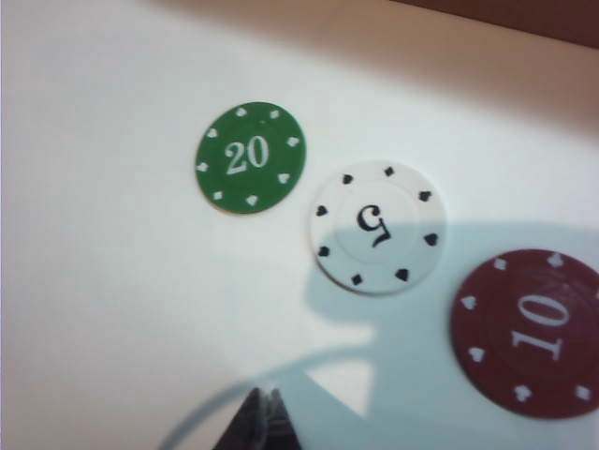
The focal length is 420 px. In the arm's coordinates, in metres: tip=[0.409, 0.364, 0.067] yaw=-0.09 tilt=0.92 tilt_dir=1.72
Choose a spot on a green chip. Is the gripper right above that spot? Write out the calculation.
Green chip: at (250, 158)
Going straight down, the gripper lands at: (298, 386)
Gap right in the picture ≈ -0.017 m
Gap up in the picture ≈ 0.070 m
Picture right, in the arm's axes = (cos(yaw), sin(yaw)) = (cos(-0.09), sin(-0.09)) = (0.996, -0.090)
Picture up, in the arm's axes = (-sin(yaw), cos(yaw)) = (0.090, 0.996)
Move = gap right * picture right + gap up * picture up = -0.017 * (0.996, -0.090) + 0.070 * (0.090, 0.996) = (-0.011, 0.071) m
New position = tip + move = (0.409, 0.364) + (-0.011, 0.071) = (0.398, 0.435) m
Length of the move = sqrt((-0.011)^2 + 0.071^2) = 0.072 m
Lined up (within 0.02 m)? 0.072 >= 0.02, so no
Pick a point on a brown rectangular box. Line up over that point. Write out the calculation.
Brown rectangular box: at (571, 21)
Going straight down, the gripper lands at: (298, 386)
Gap right in the picture ≈ 0.078 m
Gap up in the picture ≈ 0.093 m
Picture right, in the arm's axes = (cos(yaw), sin(yaw)) = (cos(-0.09), sin(-0.09)) = (0.996, -0.090)
Picture up, in the arm's axes = (-sin(yaw), cos(yaw)) = (0.090, 0.996)
Move = gap right * picture right + gap up * picture up = 0.078 * (0.996, -0.090) + 0.093 * (0.090, 0.996) = (0.086, 0.086) m
New position = tip + move = (0.409, 0.364) + (0.086, 0.086) = (0.495, 0.450) m
Length of the move = sqrt(0.086^2 + 0.086^2) = 0.122 m
Lined up before moving (within 0.02 m)? 0.122 >= 0.02, so no
